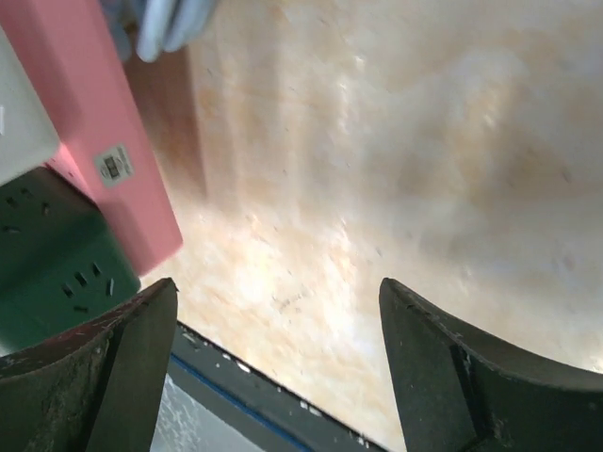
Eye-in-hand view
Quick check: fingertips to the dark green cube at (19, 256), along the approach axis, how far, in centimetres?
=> Estimated 0.6 centimetres.
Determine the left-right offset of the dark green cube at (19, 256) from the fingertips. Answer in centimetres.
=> Approximately 9.3 centimetres left.
